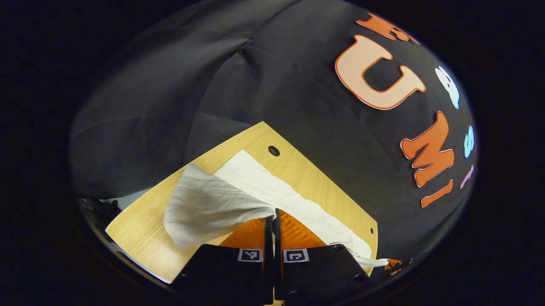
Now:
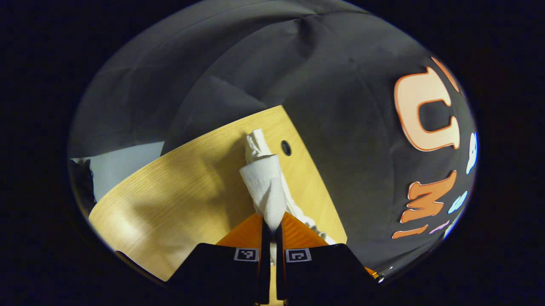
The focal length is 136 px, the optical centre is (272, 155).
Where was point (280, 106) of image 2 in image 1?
[262, 122]
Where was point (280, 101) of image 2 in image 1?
[260, 118]
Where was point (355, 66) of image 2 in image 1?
[298, 70]
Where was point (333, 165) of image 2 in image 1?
[323, 154]
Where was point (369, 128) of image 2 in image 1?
[333, 112]
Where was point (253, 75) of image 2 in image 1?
[231, 105]
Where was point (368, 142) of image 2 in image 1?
[339, 123]
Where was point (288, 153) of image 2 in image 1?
[276, 154]
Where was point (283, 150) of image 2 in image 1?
[271, 153]
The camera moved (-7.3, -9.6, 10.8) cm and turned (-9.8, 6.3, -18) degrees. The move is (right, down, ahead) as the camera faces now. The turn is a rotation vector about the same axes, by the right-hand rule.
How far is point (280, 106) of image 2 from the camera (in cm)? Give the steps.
In image 1: (262, 122)
Lens distortion: too large to triangulate
Depth by eye ≈ 52.1 cm
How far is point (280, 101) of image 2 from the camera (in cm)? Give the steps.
In image 1: (260, 118)
Lens distortion: too large to triangulate
Depth by eye ≈ 50.0 cm
